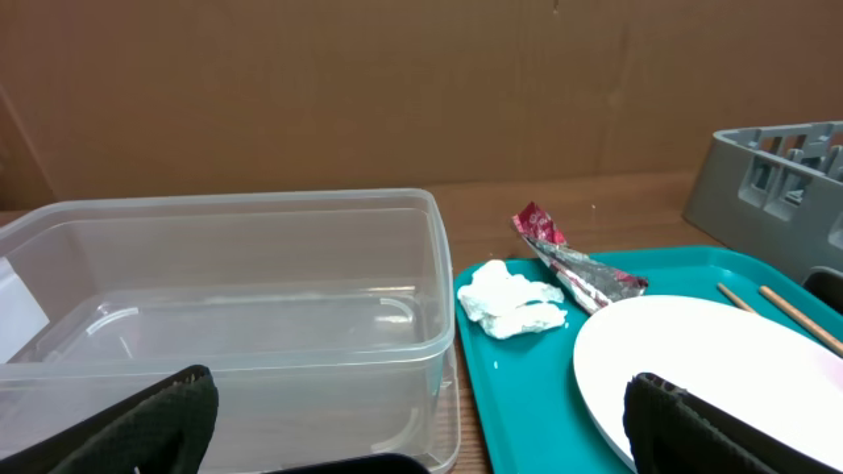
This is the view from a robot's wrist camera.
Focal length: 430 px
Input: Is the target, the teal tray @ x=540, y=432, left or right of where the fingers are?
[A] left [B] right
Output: [B] right
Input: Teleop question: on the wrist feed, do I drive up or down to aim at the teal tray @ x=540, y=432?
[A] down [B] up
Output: [A] down
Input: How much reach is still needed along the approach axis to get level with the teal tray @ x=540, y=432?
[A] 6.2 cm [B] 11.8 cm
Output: [B] 11.8 cm
